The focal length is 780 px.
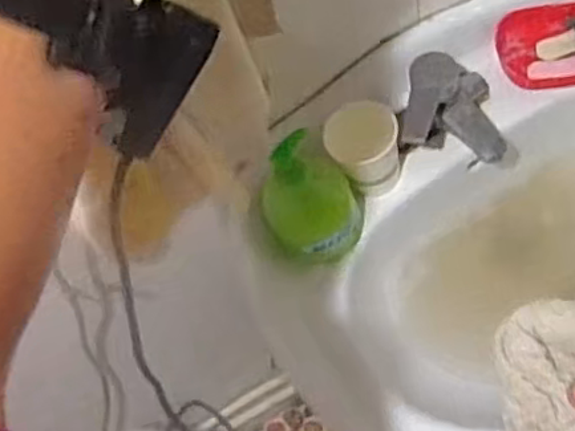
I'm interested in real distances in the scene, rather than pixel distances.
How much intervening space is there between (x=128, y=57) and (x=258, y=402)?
1.20 meters

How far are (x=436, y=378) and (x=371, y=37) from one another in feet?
1.23

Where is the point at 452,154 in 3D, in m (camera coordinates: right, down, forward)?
(0.180, -0.066, 0.826)

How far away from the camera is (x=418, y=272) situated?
88.8cm

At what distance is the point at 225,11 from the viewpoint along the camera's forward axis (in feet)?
1.67

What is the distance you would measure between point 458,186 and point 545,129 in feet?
0.41

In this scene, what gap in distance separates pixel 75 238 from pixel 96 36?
581mm

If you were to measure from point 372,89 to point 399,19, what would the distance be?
8.2 centimetres

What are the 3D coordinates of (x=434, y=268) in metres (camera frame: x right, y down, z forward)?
(0.183, 0.065, 0.939)

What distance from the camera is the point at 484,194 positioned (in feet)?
3.01

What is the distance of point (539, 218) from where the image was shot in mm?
895

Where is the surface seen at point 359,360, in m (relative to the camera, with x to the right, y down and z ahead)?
(0.074, 0.141, 0.765)

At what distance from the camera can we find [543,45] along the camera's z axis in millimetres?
837

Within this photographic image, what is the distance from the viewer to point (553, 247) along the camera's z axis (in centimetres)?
88.9

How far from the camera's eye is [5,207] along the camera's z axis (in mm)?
291

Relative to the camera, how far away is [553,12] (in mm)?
876

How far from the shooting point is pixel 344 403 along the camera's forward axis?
0.74 m

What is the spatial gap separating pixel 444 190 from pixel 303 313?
0.27 meters
